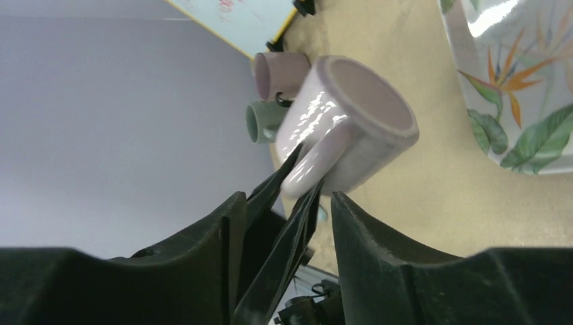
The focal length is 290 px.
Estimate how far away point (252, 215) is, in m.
0.211
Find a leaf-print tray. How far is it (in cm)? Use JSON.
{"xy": [510, 35], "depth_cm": 24.2}
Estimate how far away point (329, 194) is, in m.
0.237
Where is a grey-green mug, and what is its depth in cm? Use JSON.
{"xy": [265, 112], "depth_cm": 62.4}
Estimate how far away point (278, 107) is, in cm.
63.3
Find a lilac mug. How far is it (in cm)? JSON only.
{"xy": [351, 118], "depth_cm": 19.7}
